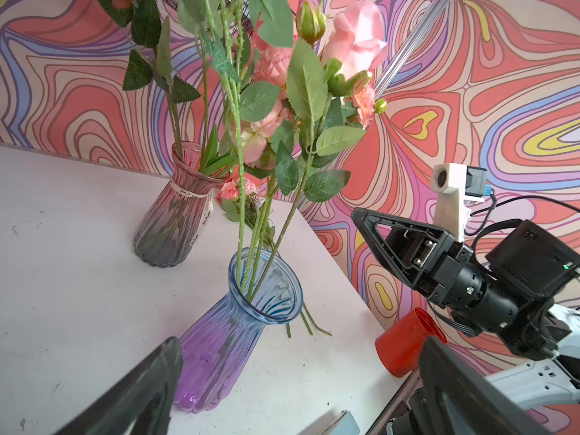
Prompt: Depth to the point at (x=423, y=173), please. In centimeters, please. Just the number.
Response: 78.4

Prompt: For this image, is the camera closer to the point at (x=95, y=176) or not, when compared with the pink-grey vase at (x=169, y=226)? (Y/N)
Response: N

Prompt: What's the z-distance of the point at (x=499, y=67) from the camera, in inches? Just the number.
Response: 26.2

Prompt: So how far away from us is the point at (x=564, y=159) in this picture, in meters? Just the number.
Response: 0.565

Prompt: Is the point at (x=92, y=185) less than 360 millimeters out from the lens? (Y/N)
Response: N

